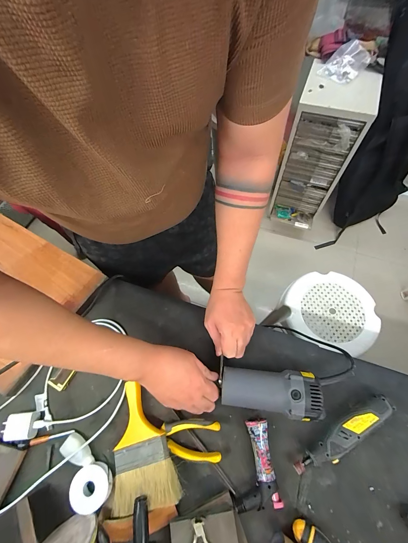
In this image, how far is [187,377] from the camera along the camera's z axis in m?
0.393

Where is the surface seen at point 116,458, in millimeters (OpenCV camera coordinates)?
(-149, 320, 409)

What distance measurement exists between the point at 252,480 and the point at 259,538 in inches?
2.90

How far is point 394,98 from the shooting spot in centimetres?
102.1

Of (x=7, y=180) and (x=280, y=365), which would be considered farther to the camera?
(x=280, y=365)

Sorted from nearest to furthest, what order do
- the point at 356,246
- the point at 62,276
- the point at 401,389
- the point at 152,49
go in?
the point at 152,49 → the point at 401,389 → the point at 62,276 → the point at 356,246

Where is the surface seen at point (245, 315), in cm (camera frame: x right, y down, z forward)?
(7.9, 8.3, 45.3)

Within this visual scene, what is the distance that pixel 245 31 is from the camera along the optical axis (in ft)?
0.633

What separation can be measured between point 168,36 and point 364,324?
0.919 m

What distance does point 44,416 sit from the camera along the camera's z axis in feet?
1.478

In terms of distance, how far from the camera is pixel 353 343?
790 millimetres

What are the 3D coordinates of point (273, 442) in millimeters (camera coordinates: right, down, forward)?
(125, 304, 426)

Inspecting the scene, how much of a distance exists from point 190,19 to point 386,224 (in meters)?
1.816

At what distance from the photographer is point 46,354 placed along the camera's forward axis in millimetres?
305

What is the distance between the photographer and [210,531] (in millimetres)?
359

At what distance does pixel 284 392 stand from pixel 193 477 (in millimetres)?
213

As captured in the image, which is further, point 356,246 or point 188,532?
point 356,246

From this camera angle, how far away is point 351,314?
0.826 metres

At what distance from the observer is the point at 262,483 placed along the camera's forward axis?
38.3cm

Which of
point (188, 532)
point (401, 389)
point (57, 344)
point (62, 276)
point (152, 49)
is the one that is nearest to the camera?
point (152, 49)

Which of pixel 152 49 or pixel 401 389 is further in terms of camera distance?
pixel 401 389

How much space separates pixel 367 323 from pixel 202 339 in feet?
2.069

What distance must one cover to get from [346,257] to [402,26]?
0.990 metres
